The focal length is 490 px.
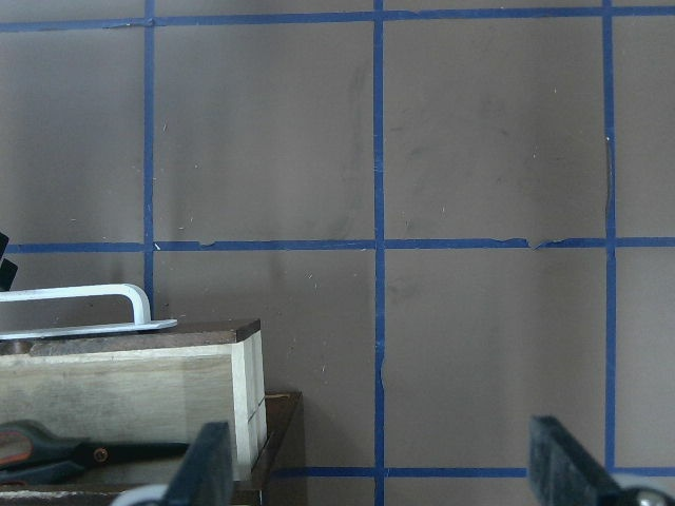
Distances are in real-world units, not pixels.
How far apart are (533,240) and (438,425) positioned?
216 mm

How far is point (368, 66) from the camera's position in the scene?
0.511 metres

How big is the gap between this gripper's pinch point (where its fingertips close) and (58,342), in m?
0.304

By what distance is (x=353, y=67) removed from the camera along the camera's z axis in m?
0.511

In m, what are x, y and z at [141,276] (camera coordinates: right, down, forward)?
(-0.209, 0.023, 0.519)

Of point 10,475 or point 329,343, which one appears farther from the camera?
point 329,343

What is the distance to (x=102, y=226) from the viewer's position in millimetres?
520

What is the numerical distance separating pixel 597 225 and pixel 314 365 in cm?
32.8

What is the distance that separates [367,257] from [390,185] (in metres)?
0.080

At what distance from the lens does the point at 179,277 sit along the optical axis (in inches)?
20.40

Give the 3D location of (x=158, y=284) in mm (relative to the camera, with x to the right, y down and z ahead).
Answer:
(-191, 31, 519)

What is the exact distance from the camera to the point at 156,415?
1.285 ft

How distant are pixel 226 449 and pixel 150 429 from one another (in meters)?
0.289

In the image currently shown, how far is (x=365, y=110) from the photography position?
0.512 m

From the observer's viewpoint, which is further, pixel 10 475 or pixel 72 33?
pixel 72 33

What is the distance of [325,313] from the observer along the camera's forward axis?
0.514 m

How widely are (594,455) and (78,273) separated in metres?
0.575

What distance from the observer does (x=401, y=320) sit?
512mm

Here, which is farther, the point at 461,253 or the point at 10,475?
the point at 461,253

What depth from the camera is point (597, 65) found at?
0.504 metres

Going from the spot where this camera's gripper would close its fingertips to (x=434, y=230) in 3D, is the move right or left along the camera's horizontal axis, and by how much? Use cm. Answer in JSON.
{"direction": "right", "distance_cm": 8.7}

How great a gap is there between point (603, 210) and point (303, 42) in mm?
358

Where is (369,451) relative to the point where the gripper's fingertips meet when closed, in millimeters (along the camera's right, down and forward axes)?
(20, 149, 354)

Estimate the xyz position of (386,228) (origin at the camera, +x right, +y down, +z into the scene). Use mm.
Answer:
(50, -28, 512)

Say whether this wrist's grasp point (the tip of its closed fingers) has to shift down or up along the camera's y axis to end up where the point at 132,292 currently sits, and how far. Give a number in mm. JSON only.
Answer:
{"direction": "up", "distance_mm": 25}
